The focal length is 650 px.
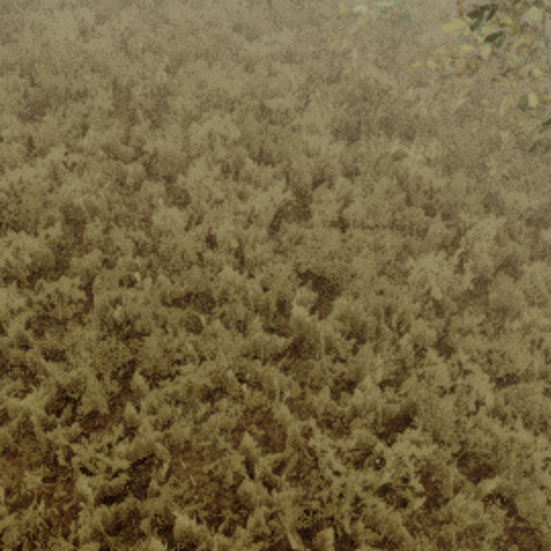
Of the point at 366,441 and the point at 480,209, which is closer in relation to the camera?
the point at 366,441

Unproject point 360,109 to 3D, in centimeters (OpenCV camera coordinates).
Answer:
(123, -245, 923)

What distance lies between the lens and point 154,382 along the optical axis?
6228mm

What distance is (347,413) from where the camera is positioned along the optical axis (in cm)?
609

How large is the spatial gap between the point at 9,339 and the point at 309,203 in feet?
12.4

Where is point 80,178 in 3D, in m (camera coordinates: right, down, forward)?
(-2.25, -1.15, 7.44)

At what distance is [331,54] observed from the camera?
9.80m

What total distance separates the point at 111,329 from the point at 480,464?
3640 millimetres

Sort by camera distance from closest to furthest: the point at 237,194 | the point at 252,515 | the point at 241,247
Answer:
the point at 252,515, the point at 241,247, the point at 237,194

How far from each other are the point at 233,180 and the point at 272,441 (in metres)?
3.47

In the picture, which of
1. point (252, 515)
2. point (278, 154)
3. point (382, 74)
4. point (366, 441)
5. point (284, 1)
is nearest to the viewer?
point (252, 515)

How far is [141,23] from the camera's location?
9.86m

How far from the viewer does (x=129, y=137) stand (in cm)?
850

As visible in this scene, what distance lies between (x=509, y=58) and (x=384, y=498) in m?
4.33

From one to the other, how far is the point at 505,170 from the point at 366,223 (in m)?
1.95

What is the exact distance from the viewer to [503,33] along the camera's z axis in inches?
193

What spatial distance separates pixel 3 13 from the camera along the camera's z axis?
1007 cm

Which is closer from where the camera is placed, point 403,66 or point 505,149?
point 505,149

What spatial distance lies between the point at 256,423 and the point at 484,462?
2.04 metres

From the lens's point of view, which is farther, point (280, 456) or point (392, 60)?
point (392, 60)

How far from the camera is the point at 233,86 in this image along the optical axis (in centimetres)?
843

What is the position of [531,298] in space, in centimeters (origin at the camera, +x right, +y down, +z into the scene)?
(277, 21, 719)

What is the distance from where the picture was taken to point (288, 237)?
7410 millimetres
